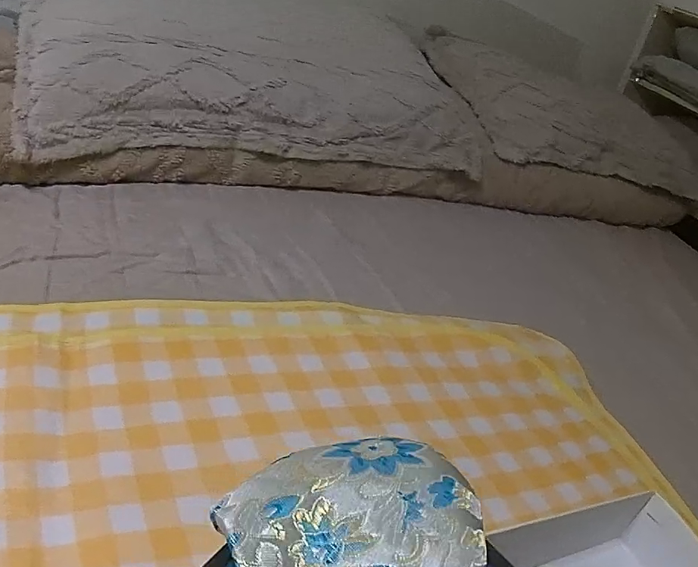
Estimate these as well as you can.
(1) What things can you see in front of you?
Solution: Bed, pillows, cloth, shiny fabric item, white box, shelf
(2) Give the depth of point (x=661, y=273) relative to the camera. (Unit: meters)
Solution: about 0.965 m
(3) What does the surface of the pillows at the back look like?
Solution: They look fluffy, with raised crisscrossing lines across them.
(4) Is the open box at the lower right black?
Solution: No, it's white.
